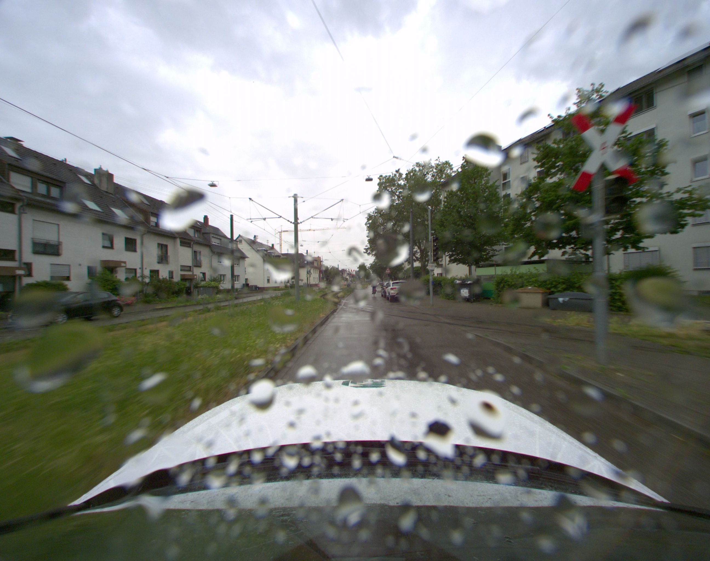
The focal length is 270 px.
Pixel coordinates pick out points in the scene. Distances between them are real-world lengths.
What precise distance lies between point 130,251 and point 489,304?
2974 cm

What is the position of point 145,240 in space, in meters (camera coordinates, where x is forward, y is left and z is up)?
(25.83, 20.85, 3.68)

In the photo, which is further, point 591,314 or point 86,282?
point 86,282

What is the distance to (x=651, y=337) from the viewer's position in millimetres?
6096

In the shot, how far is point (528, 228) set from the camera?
13.8 metres

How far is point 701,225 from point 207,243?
149 feet

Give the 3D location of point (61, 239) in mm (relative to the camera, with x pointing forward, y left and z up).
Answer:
(18662, 20953, 2737)

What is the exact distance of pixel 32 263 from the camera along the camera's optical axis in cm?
1699

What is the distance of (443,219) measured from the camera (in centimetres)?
2001

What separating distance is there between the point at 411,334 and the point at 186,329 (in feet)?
20.7

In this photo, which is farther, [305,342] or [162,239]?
[162,239]

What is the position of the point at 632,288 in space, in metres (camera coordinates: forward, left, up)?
(9.87, -10.12, -0.34)

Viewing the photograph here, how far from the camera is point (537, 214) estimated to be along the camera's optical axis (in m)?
14.0

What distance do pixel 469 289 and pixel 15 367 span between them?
16.6 meters

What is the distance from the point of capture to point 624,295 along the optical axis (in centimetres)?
1008

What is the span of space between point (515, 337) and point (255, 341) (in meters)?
5.80

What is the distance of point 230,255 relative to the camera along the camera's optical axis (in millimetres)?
35582

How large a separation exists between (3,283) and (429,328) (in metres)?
24.2

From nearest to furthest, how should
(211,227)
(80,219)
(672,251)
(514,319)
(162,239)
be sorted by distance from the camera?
(514,319)
(672,251)
(80,219)
(162,239)
(211,227)

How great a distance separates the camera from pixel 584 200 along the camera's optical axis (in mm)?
11757

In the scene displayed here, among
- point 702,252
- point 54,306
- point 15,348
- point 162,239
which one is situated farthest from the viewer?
point 162,239

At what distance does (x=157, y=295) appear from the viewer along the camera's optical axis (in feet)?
81.0

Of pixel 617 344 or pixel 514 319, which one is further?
pixel 514 319
